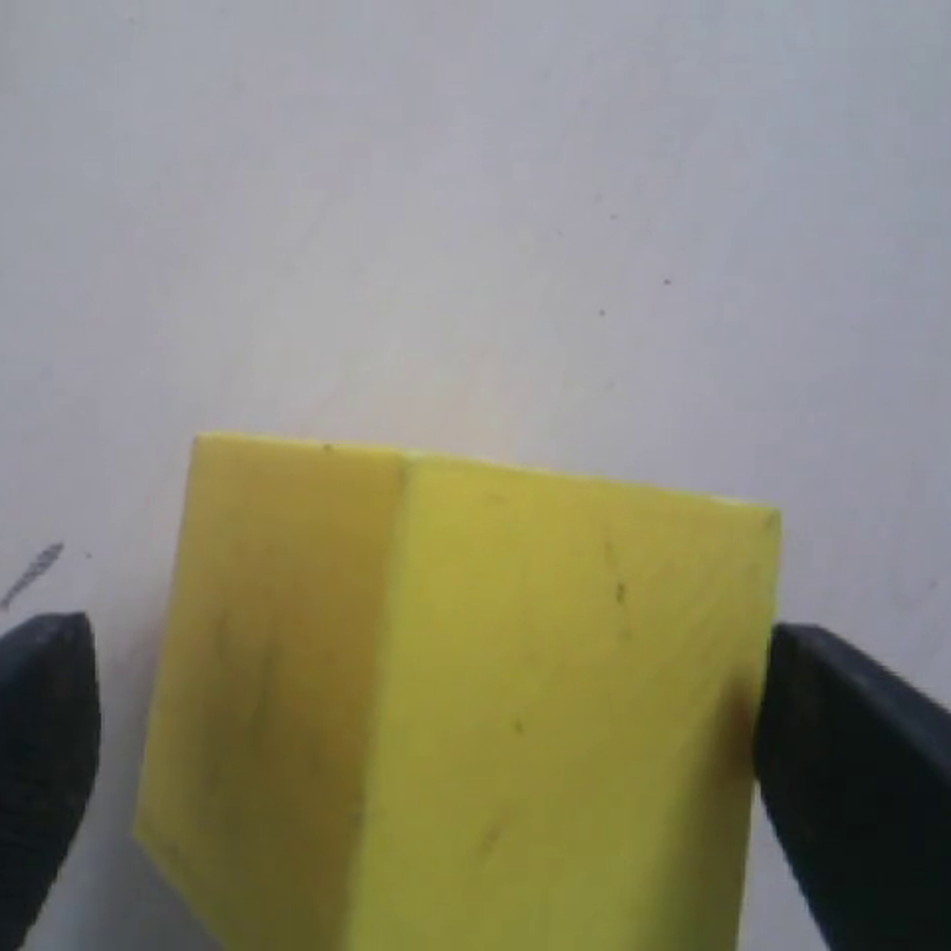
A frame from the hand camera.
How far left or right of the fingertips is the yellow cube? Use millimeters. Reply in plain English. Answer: 1 millimeter to the right, roughly.
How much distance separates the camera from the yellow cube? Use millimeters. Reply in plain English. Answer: Close to 91 millimeters.
